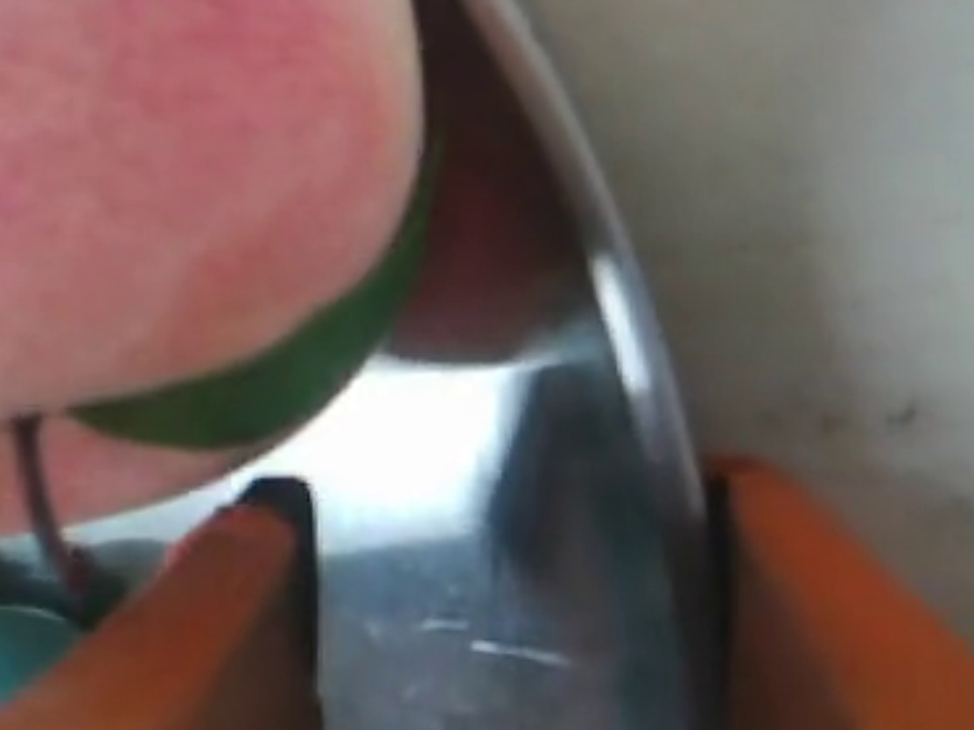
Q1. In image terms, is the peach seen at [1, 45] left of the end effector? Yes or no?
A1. Yes.

